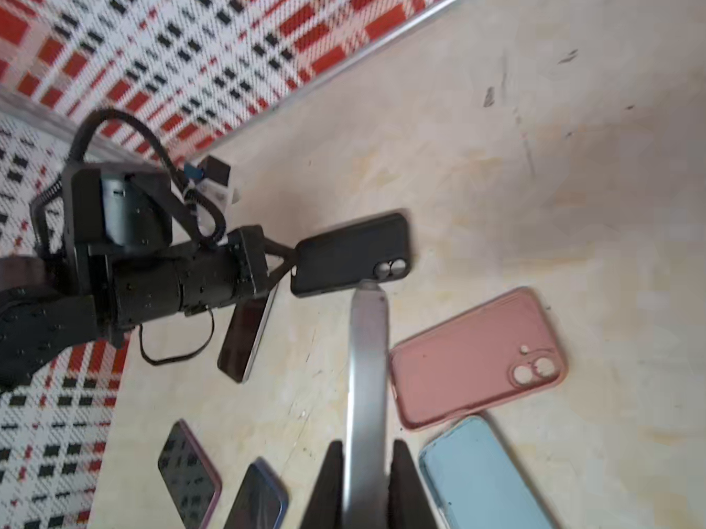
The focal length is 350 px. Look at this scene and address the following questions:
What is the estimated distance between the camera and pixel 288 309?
18.52 inches

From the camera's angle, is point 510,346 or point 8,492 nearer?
point 510,346

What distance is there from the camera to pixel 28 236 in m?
0.67

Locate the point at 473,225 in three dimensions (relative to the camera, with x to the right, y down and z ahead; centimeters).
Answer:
(11.9, -3.6, 34.6)

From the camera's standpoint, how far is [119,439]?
64.0cm

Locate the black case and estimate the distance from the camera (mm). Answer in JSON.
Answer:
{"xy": [350, 255], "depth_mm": 414}

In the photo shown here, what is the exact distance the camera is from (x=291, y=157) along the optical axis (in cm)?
55.9

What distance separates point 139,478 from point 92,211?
0.50 metres

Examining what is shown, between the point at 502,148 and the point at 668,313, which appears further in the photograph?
the point at 502,148

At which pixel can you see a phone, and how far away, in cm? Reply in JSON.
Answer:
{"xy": [366, 347], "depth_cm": 6.5}

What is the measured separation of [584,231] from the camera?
28.6 cm

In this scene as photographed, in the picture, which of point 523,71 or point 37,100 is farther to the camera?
point 37,100

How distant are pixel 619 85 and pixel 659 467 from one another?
11.04 inches

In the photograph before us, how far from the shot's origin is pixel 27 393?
633 millimetres

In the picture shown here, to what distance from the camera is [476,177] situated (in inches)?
14.09

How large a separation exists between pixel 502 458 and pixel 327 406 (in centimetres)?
18.6

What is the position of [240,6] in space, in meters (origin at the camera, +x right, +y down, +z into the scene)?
(-0.166, -0.357, 0.520)

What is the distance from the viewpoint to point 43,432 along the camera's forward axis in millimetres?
642

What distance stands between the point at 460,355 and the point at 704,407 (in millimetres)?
159
